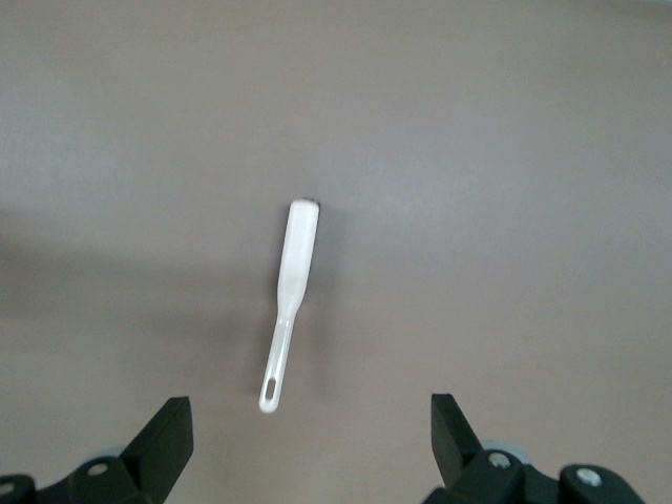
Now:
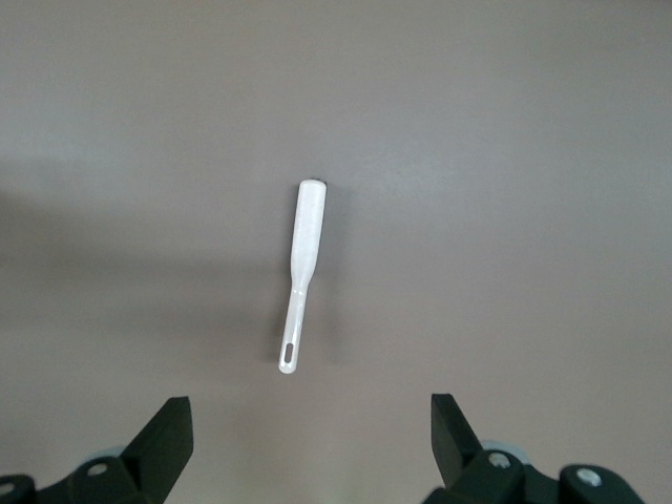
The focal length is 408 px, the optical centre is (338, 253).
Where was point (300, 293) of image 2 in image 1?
[287, 323]
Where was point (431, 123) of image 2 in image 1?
[434, 144]
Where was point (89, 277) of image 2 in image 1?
[61, 296]
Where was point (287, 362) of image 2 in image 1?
[268, 399]
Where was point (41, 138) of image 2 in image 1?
[17, 145]
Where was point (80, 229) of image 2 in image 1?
[53, 243]
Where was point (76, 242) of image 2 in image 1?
[48, 257]
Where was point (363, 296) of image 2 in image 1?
[356, 327]
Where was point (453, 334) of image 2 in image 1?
[452, 372]
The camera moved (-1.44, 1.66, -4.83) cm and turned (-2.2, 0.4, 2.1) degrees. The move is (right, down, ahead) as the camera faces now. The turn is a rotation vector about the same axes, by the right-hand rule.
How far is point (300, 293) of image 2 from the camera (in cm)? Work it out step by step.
In image 1: (287, 323)
Lens distortion: small
Without the rotation = (287, 323) rotated by (2.2, -0.4, -2.1) degrees = (287, 309)
Parallax in y = 309 - 293 = 16 px
Pixels from centre = 309 - 253 = 56 px
Depth = (focal length · move down - pixels from centre · move ahead) / parallax = (408 · 1.66 - 56 · (-4.83)) / 16 = (677.28 - (-270.48)) / 16 = 947.76 / 16 = 59.2 cm
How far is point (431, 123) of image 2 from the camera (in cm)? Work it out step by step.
In image 1: (434, 144)
Lens distortion: small
Without the rotation = (434, 144) rotated by (2.2, -0.4, -2.1) degrees = (428, 124)
Parallax in x = 428 - 431 = -3 px, too small to triangulate
Depth by eye ≈ 61.5 cm
